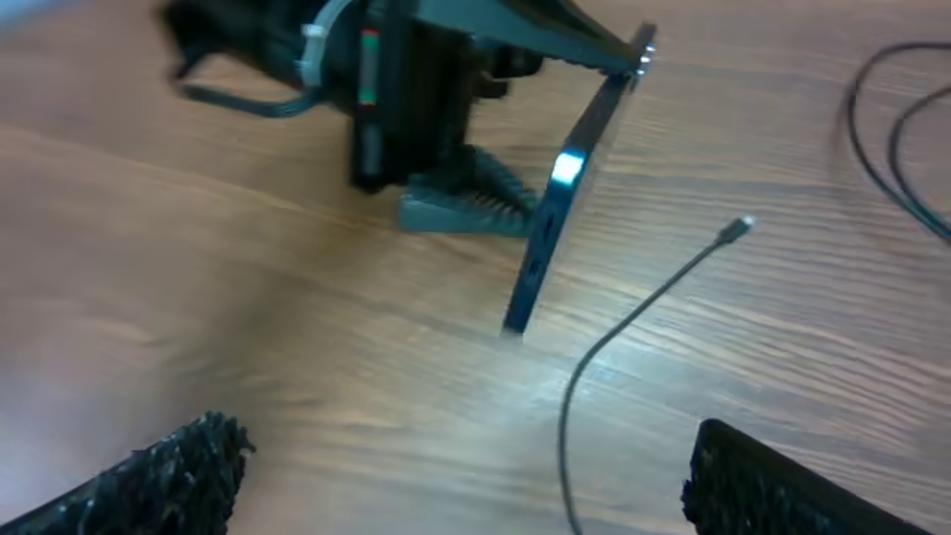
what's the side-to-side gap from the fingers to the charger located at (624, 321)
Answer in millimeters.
right 119

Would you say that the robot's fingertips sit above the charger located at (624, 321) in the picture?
no

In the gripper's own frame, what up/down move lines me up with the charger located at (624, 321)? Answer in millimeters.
down 127

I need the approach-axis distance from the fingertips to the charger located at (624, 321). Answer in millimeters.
256

